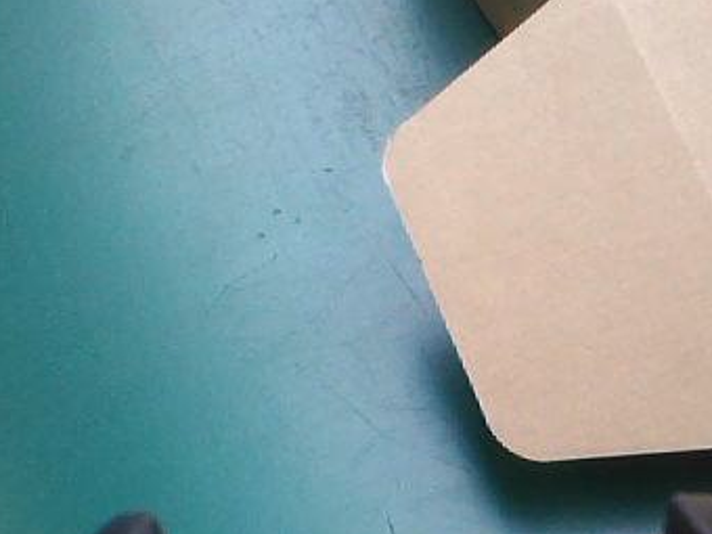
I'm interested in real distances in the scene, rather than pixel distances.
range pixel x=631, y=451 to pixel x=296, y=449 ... 125 millimetres.
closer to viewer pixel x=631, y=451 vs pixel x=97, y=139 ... Pixel x=631, y=451.
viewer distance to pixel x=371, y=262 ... 421 millimetres.
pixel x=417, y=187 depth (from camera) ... 357 millimetres.
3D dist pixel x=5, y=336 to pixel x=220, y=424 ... 102 millimetres.
